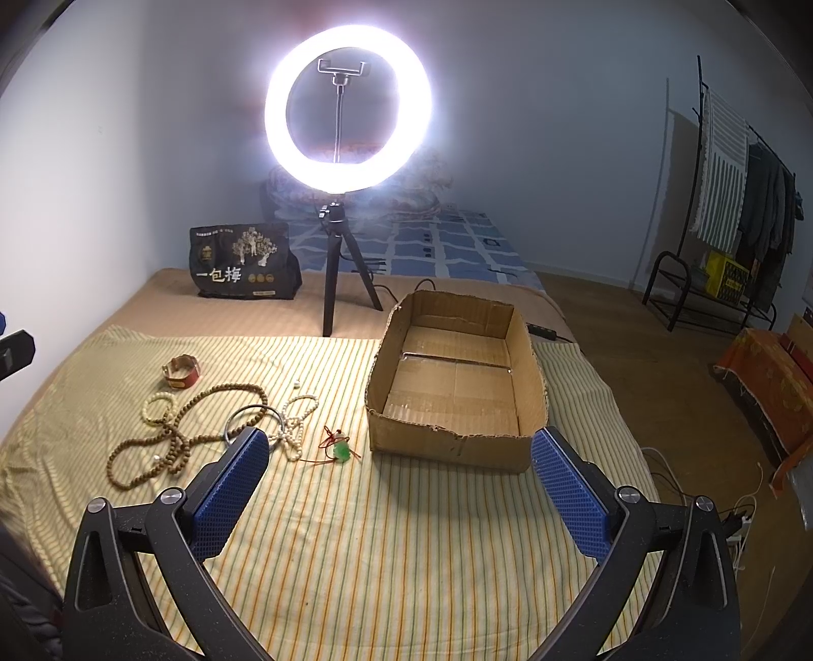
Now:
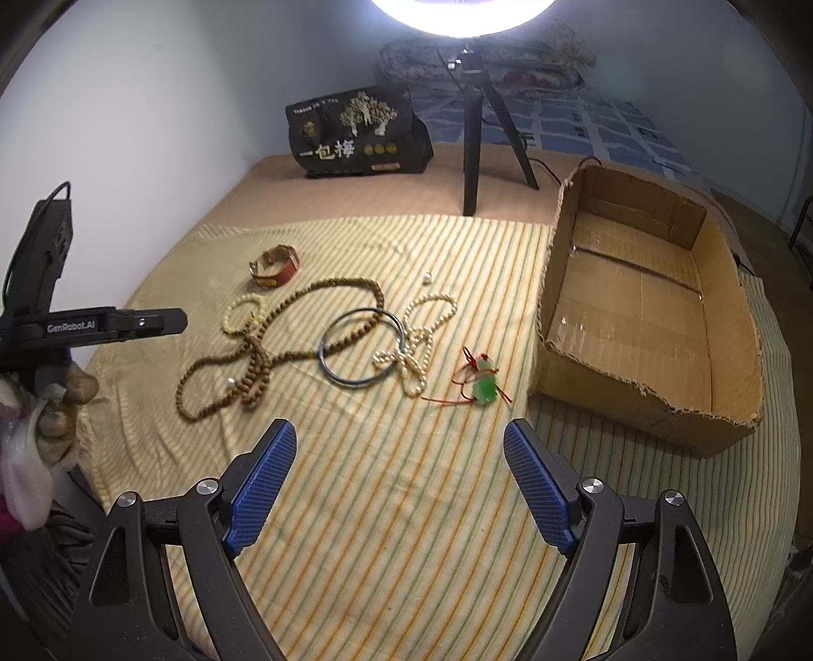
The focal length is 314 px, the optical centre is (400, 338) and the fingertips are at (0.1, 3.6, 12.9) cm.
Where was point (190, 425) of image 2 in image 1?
[123, 493]
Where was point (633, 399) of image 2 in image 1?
[433, 437]
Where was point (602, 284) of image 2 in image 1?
[424, 376]
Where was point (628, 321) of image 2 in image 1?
[443, 398]
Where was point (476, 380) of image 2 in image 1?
[335, 446]
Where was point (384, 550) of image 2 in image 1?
[292, 562]
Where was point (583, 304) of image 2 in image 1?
[408, 392]
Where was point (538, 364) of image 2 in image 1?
[369, 426]
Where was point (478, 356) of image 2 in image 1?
[335, 431]
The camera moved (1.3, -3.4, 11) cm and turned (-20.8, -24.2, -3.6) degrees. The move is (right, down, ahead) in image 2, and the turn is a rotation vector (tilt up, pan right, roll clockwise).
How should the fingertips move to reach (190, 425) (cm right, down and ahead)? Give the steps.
Match in image 1: (123, 493)
Lens distortion: too large to triangulate
Depth by eye ≈ 23.9 cm
Right of the camera ≈ -19.8 cm
Down from the camera ≈ 8.3 cm
Offset = (right, down, depth) - fingertips = (-19.8, 8.3, 23.9) - (0.1, 3.6, 12.9) = (-19.9, 4.7, 11.0) cm
Between the fingers? no
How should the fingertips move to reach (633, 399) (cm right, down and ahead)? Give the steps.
Match in image 1: (433, 437)
Lens distortion: too large to triangulate
Depth by eye ≈ 12.5 cm
Right of the camera ≈ 11.9 cm
Down from the camera ≈ 3.2 cm
Offset = (right, down, depth) - fingertips = (11.9, 3.2, 12.5) - (0.1, 3.6, 12.9) = (11.8, -0.4, -0.4) cm
Between the fingers? no
